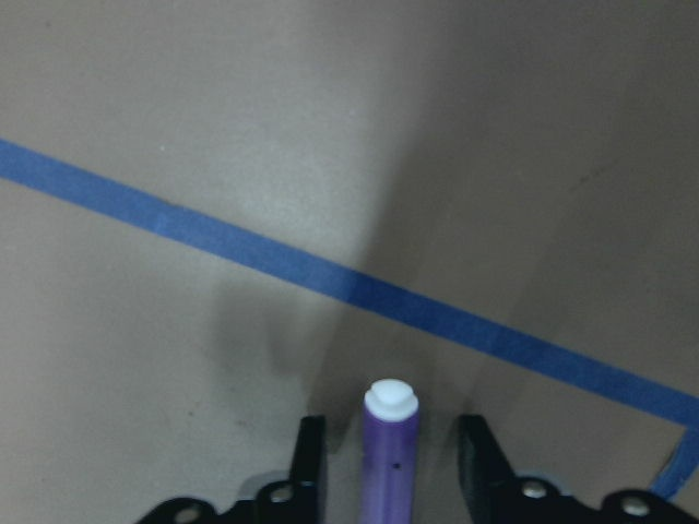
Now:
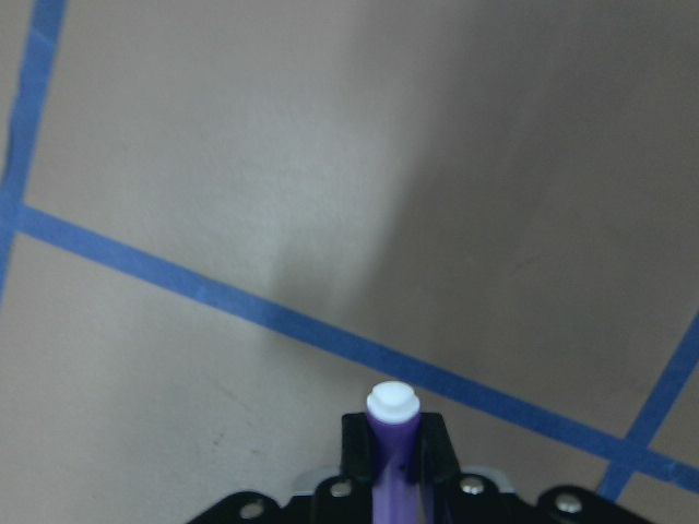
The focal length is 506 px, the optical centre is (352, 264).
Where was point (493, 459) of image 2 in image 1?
[538, 427]
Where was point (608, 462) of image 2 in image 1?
[685, 428]
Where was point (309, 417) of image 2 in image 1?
[308, 380]
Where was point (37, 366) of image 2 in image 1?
out of view
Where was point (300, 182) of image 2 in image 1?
[287, 66]
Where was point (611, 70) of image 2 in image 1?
out of view
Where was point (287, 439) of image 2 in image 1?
[281, 408]
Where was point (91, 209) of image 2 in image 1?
[7, 111]
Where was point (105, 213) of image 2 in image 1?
[26, 116]
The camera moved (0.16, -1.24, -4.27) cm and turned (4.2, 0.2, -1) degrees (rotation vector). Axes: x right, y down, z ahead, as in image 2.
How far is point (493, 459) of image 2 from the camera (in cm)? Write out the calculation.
Match in image 1: (538, 427)
Lens distortion: small
With the camera's turn undone = (538, 427) rotated by (-4.2, -0.2, 1) degrees = (538, 472)
Disparity in x = 538 - 493 = 45 px
Pixels from centre = 538 - 352 = 186 px
Depth = (focal length × move right - pixels from centre × move ahead) / disparity = (506 × 0.16 - 186 × (-4.27)) / 45 = (80.96 - (-794.22)) / 45 = 875.18 / 45 = 19.4 cm
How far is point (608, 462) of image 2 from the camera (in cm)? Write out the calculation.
Match in image 1: (685, 428)
Lens distortion: small
With the camera's turn undone = (685, 428) rotated by (-4.2, -0.2, 1) degrees = (688, 476)
Disparity in x = 688 - 608 = 80 px
Pixels from centre = 688 - 352 = 336 px
Depth = (focal length × move right - pixels from centre × move ahead) / disparity = (506 × 0.16 - 336 × (-4.27)) / 80 = (80.96 - (-1434.72)) / 80 = 1515.68 / 80 = 18.9 cm
